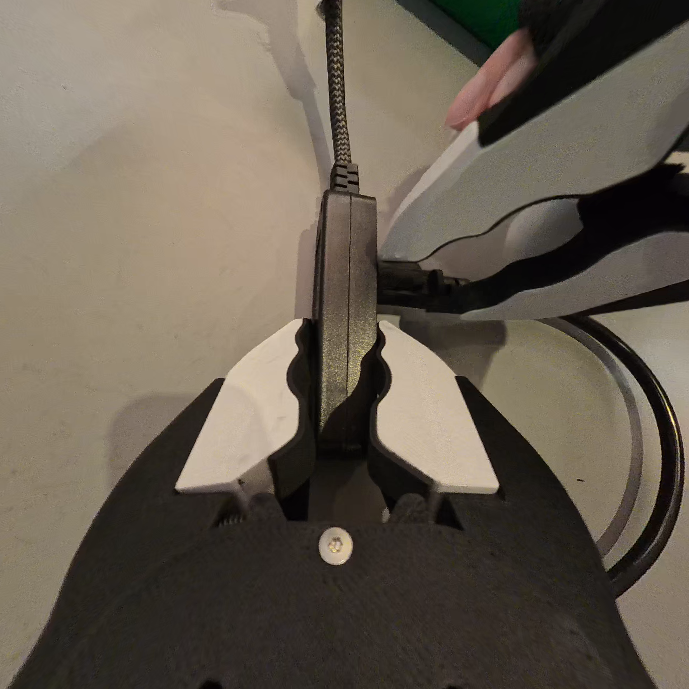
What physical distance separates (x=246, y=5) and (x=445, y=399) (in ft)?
0.873

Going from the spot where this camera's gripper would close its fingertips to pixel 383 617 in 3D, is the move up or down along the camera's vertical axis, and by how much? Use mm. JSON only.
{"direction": "down", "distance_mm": 49}

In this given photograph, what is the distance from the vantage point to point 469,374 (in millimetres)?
165

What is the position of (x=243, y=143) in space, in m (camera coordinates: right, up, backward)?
(-0.057, 0.114, -0.164)

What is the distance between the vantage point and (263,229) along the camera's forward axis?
0.156 metres

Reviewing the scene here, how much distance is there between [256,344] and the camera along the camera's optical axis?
0.144 meters

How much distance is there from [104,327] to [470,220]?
15.6 cm

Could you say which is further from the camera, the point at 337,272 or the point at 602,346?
the point at 602,346

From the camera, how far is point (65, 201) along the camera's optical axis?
0.450 feet

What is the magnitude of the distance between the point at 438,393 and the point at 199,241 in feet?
0.447

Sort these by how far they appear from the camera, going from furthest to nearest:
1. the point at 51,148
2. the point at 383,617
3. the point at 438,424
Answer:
the point at 51,148 → the point at 438,424 → the point at 383,617

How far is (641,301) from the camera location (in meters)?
0.102

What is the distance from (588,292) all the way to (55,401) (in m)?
0.213

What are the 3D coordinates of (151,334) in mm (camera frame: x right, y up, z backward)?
(-89, 4, -134)

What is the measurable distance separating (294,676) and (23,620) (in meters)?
0.143

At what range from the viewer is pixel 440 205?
0.090 meters

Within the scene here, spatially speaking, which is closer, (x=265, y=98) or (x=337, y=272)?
(x=337, y=272)

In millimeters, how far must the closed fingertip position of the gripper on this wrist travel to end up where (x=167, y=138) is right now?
139

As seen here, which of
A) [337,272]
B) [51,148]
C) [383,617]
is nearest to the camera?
[383,617]

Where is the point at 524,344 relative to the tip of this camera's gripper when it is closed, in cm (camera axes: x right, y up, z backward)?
(11.1, -0.9, -3.3)

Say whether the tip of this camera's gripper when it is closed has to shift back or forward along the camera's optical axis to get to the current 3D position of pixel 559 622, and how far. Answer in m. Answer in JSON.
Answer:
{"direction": "back", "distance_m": 0.102}

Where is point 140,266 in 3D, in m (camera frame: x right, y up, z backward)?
(-0.098, 0.038, -0.139)

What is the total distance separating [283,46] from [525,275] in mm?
207

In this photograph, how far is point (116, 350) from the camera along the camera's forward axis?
0.130 meters

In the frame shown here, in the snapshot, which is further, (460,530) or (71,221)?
(71,221)

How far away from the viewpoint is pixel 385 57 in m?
0.200

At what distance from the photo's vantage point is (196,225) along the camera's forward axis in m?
0.149
